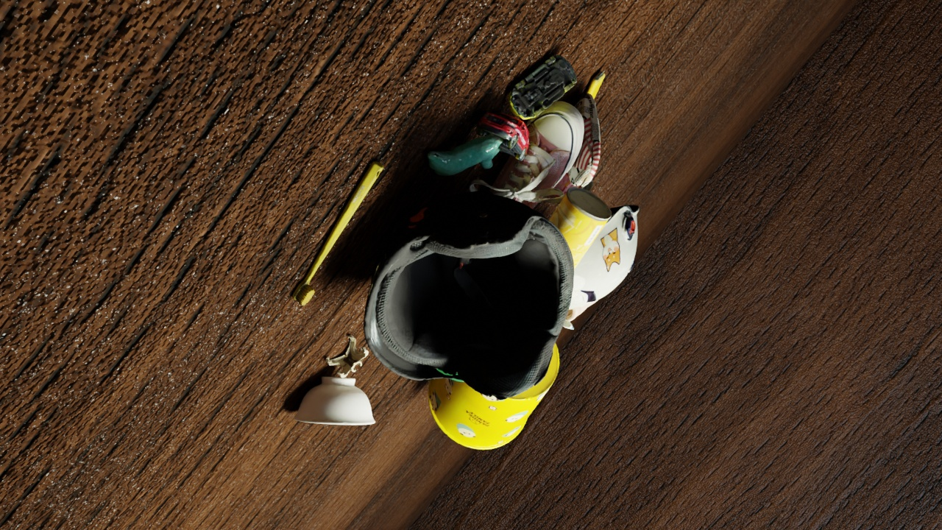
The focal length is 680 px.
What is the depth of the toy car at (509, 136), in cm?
85.6
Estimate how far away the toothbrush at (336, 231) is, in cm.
73.8
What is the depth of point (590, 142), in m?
0.973
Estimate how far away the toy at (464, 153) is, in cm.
81.4
